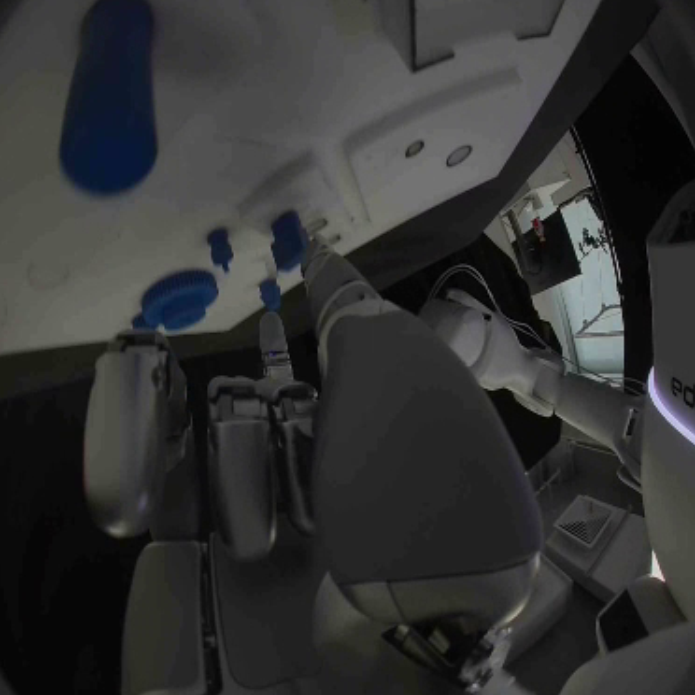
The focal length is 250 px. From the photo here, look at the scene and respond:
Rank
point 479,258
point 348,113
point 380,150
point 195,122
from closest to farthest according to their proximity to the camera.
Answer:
1. point 195,122
2. point 348,113
3. point 380,150
4. point 479,258

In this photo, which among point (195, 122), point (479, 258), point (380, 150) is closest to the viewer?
point (195, 122)

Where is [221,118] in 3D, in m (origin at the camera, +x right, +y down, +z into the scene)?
(-0.046, -0.069, 0.071)

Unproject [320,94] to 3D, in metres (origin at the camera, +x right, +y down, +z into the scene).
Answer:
(-0.010, -0.083, 0.082)

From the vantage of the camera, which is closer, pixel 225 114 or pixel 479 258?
pixel 225 114

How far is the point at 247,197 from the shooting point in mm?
121

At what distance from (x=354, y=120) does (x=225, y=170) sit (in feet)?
0.211

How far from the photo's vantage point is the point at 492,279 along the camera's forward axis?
125.2 centimetres

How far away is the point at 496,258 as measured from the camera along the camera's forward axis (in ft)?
4.132

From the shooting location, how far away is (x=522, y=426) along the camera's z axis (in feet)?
3.963

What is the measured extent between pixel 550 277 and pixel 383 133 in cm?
168.3

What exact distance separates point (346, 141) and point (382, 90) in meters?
0.030

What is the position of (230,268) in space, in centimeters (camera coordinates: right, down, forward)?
(-9.2, -5.1, 18.2)

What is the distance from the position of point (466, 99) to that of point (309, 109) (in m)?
0.087

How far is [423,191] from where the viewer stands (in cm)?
19.9

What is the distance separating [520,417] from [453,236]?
3.908 ft

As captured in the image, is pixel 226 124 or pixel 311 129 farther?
pixel 311 129

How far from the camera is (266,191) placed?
0.120 meters

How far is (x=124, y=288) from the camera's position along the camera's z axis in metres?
0.121

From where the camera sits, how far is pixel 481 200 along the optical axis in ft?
0.999

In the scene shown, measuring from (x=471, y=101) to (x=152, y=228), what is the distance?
0.180m

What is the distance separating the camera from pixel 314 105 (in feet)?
0.285

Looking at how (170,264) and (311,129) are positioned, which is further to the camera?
(170,264)
